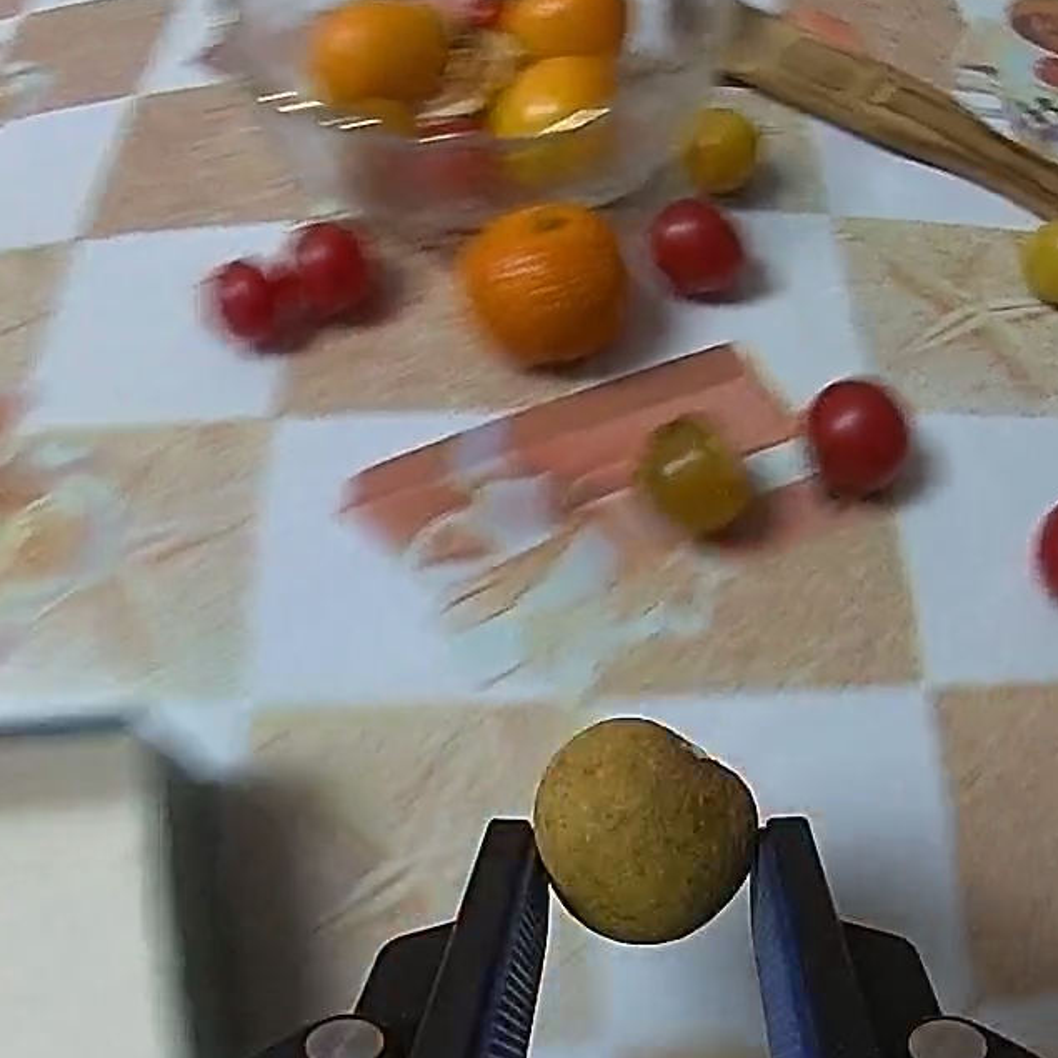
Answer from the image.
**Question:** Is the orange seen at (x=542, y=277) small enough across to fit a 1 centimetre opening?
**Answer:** no

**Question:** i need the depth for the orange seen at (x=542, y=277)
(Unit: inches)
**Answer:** 7.9 inches

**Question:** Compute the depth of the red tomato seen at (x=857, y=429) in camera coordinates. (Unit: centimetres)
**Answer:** 20.3 centimetres

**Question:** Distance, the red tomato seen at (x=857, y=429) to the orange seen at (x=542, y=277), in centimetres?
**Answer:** 7.1 centimetres

